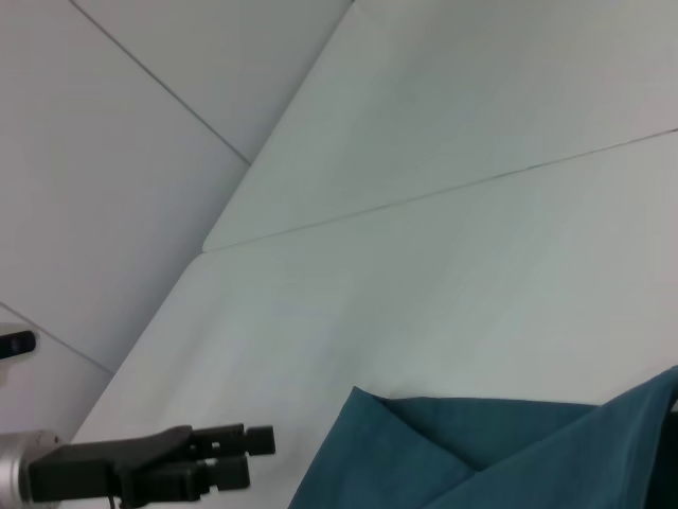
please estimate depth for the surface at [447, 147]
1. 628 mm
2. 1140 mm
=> 1
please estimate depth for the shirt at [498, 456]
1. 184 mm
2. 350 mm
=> 2
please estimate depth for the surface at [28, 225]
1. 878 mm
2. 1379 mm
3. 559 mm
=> 1
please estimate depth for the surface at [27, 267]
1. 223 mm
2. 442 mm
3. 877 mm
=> 3
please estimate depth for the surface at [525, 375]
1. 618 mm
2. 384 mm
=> 2
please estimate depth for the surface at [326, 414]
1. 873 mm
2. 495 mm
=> 2
